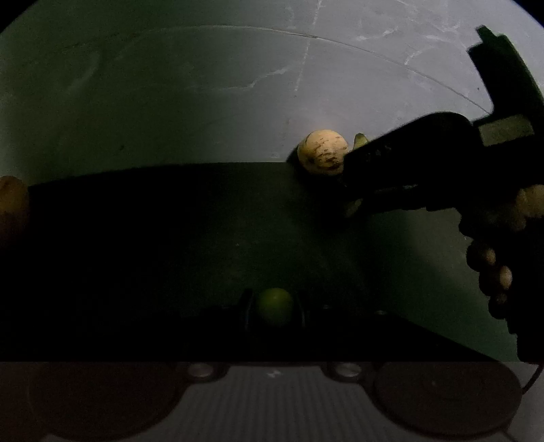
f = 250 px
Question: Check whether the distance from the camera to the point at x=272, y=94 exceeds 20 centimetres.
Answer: Yes.

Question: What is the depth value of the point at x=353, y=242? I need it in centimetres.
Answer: Around 23.6 centimetres.

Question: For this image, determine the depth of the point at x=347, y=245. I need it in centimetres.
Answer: 23.3 centimetres from the camera.

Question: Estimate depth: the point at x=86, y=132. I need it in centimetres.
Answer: 21.3 centimetres from the camera.

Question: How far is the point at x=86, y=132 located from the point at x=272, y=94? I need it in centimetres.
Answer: roughly 22.0 centimetres

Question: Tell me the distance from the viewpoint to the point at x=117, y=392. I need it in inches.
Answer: 1.7 inches.

